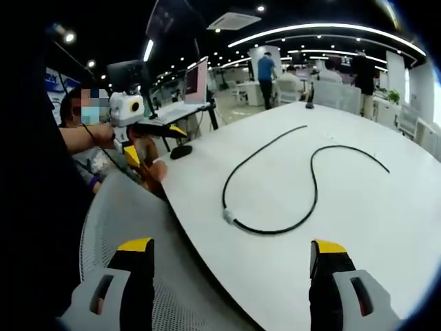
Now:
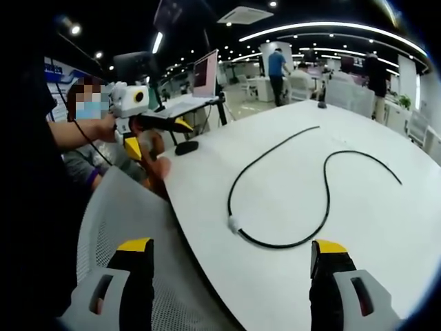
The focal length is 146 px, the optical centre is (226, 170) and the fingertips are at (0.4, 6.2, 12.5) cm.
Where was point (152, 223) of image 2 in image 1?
[152, 223]
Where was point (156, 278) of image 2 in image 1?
[157, 278]
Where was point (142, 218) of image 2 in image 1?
[142, 219]
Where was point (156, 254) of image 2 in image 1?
[156, 253]
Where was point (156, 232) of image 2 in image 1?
[155, 232]
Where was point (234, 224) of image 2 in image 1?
[229, 215]
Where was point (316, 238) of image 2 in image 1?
[309, 229]
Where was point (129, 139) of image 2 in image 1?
[128, 148]
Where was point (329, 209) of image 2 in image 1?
[316, 198]
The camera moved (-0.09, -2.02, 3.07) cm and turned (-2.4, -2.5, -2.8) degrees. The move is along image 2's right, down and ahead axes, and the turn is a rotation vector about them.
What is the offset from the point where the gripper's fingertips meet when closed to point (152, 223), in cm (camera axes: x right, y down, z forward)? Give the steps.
In image 1: (152, 223)
Lens distortion: too large to triangulate
Depth by eye ≈ 28.1 cm
Right of the camera ≈ -16.7 cm
Down from the camera ≈ 11.9 cm
From the fingertips = (right, down, depth) - fingertips = (-16.7, 11.9, 28.1) - (0.4, 6.2, 12.5) = (-17.1, 5.7, 15.6) cm
Between the fingers? no
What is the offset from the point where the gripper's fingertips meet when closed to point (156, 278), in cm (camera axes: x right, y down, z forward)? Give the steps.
In image 1: (157, 278)
Lens distortion: too large to triangulate
Depth by eye ≈ 17.6 cm
Right of the camera ≈ -12.0 cm
Down from the camera ≈ 18.5 cm
From the fingertips = (right, down, depth) - fingertips = (-12.0, 18.5, 17.6) - (0.4, 6.2, 12.5) = (-12.4, 12.3, 5.1) cm
Between the fingers? no
